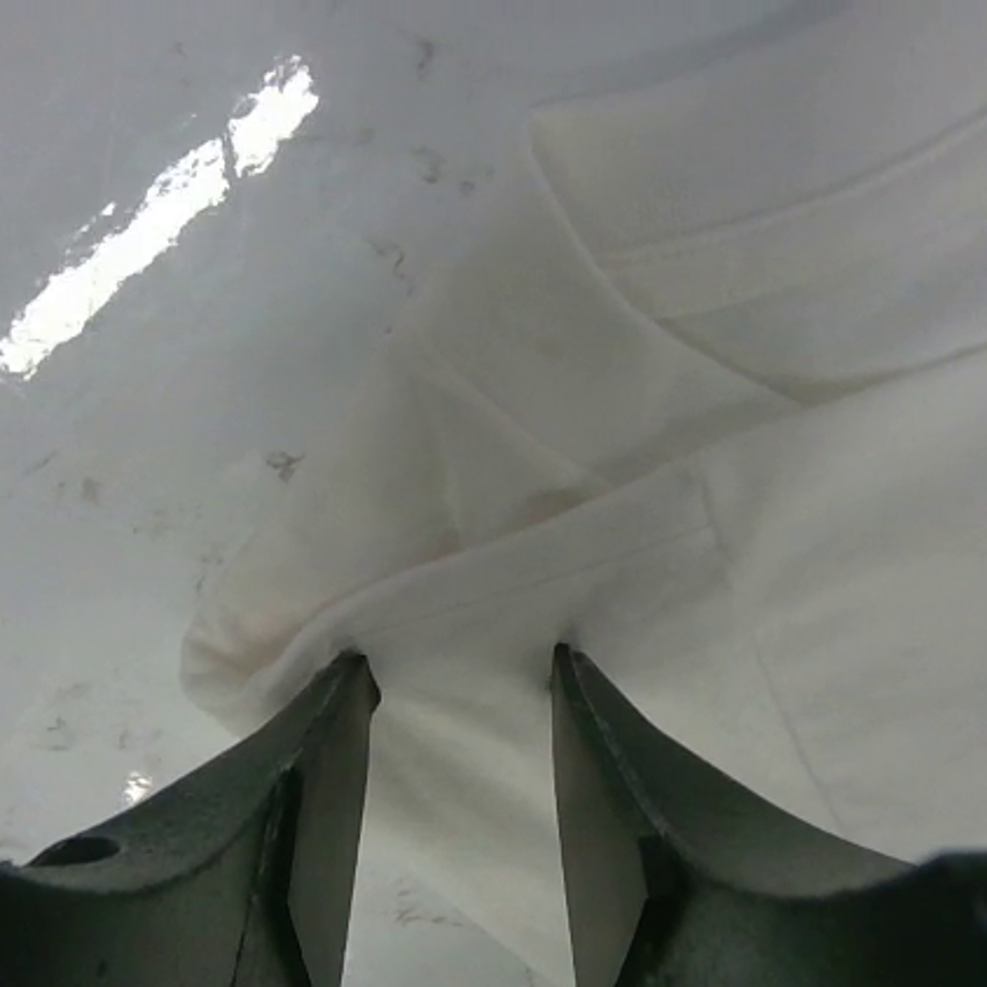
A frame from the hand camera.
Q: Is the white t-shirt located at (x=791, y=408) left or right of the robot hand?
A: right
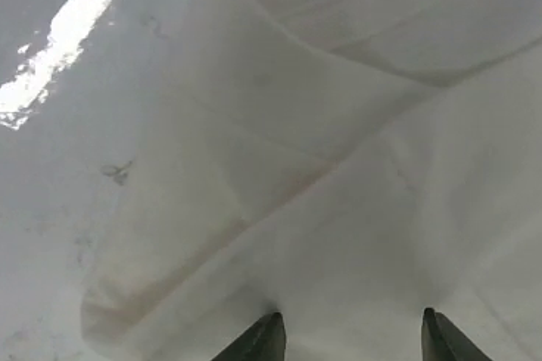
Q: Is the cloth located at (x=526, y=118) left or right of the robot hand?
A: right
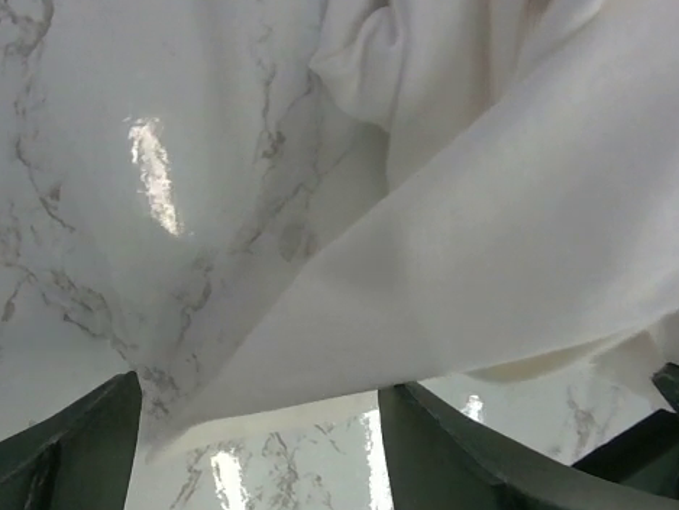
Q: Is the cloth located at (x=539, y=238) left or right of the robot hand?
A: right
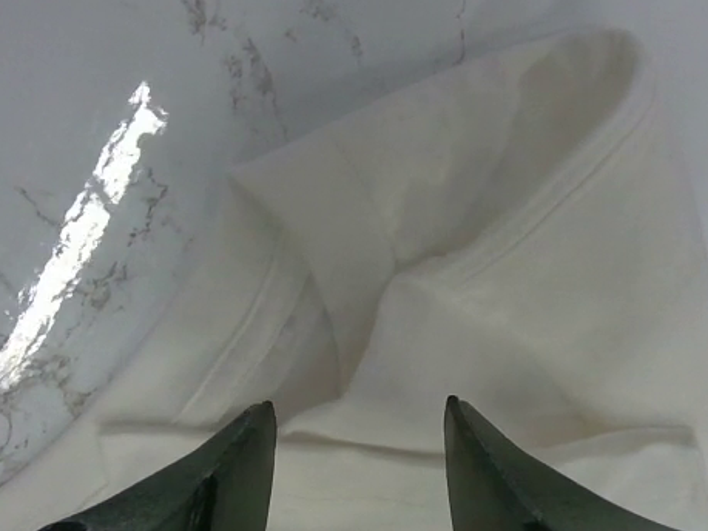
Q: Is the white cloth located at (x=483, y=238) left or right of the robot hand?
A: right
